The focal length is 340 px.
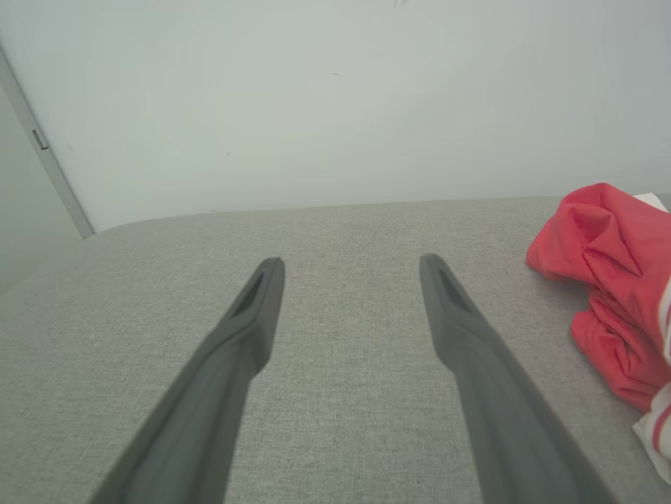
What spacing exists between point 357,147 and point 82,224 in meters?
0.604

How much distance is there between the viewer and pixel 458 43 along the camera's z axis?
0.503 m

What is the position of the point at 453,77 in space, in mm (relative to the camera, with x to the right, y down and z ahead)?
(193, -285, 529)

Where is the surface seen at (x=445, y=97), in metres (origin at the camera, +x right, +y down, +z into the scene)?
(0.184, -0.259, 0.547)

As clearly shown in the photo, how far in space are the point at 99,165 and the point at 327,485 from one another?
2.440ft

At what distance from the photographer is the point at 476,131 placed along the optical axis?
22.35 inches

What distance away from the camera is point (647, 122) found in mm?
521

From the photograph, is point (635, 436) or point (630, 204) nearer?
point (635, 436)

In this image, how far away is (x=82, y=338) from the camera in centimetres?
30.3

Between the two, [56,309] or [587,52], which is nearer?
[56,309]

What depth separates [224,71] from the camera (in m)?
0.572

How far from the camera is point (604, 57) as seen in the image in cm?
48.2

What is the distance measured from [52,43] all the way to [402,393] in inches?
30.36

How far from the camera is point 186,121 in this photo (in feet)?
2.049

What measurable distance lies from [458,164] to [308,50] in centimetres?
32.0

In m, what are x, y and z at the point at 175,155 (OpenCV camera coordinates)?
(-0.300, -0.182, 0.663)

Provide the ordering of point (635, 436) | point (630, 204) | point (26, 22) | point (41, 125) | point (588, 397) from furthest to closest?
point (41, 125), point (26, 22), point (630, 204), point (588, 397), point (635, 436)

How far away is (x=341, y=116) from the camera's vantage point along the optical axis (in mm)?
585

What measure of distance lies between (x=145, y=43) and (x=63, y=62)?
158 mm

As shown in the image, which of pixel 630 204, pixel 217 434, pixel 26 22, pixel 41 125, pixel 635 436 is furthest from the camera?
pixel 41 125

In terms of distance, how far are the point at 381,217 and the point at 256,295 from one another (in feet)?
1.154

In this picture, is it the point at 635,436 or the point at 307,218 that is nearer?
the point at 635,436

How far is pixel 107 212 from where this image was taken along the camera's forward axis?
0.753m
